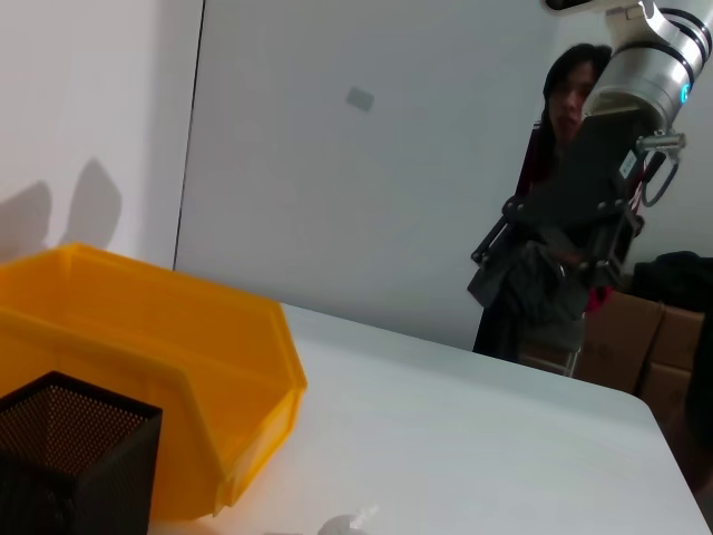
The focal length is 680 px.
Kindly provide the distance between the point at (206, 78) and the point at (257, 69). In m, please. Use a full sentence.
Answer: The vector from the point at (206, 78) to the point at (257, 69) has a length of 0.064 m.
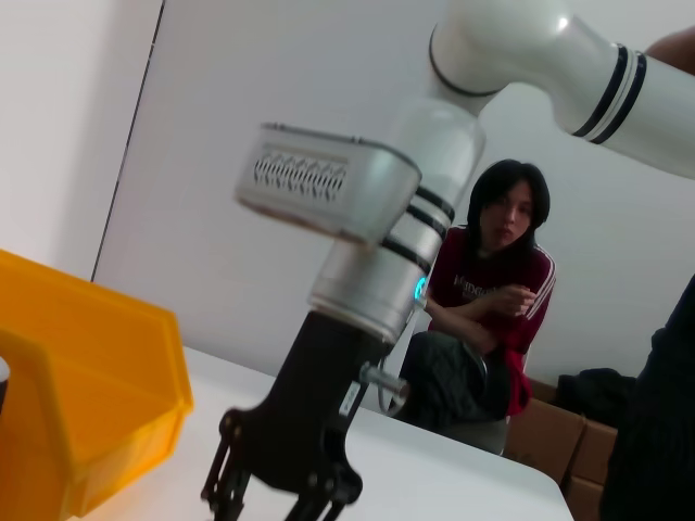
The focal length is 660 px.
Kindly provide the distance between the point at (533, 446) and the point at (491, 290). In m, please. Use a full sentence.
Answer: The vector from the point at (533, 446) to the point at (491, 290) has a length of 0.903 m.
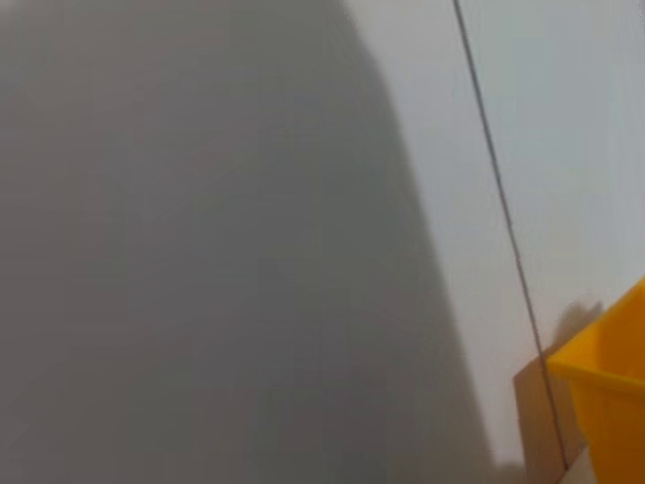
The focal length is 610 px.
Kindly provide the distance between the point at (465, 65) and the point at (435, 275). In m, please. Use a full sentence.
Answer: The vector from the point at (465, 65) to the point at (435, 275) has a length of 0.132 m.
